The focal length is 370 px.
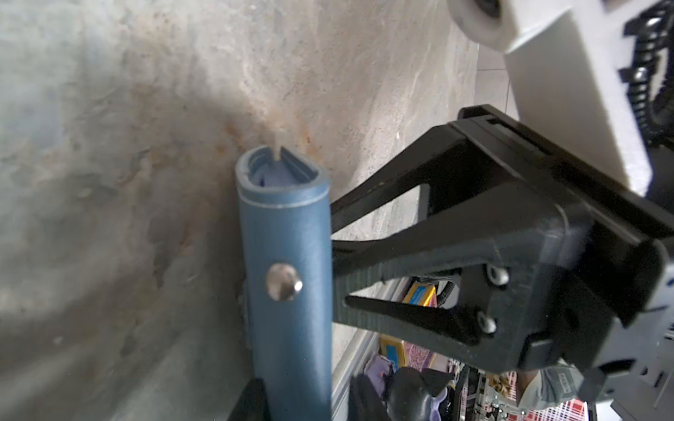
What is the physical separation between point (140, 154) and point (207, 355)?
69 millimetres

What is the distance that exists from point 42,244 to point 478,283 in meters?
0.12

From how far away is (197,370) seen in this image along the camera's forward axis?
120 mm

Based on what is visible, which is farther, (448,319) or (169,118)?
(448,319)

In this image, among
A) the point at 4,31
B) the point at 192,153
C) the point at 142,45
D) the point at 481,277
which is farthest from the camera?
the point at 481,277

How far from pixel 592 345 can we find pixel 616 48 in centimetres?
8.1

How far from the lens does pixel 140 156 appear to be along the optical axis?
8.6 cm

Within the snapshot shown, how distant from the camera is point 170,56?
0.09 meters

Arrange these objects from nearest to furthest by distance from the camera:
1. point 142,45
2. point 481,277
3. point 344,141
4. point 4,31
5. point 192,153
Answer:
point 4,31, point 142,45, point 192,153, point 481,277, point 344,141

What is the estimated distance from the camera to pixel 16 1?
0.192 feet

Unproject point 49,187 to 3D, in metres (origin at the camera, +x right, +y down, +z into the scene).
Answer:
(-0.059, -0.004, 0.069)

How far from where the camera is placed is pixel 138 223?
9.0 centimetres

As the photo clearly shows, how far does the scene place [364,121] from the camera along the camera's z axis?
0.21 m

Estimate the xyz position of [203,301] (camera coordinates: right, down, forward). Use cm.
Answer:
(-4.4, 2.7, 11.7)

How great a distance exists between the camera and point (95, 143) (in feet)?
0.25

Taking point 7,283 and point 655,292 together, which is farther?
point 655,292

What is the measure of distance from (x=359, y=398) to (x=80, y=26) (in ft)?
0.31

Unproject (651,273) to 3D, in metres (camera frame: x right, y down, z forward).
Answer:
(0.079, 0.014, 0.101)

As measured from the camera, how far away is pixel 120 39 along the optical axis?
0.08m

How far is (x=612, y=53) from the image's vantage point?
0.10 meters

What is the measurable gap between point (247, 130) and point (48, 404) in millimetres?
85

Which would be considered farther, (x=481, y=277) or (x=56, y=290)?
(x=481, y=277)

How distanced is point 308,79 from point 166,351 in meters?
0.11
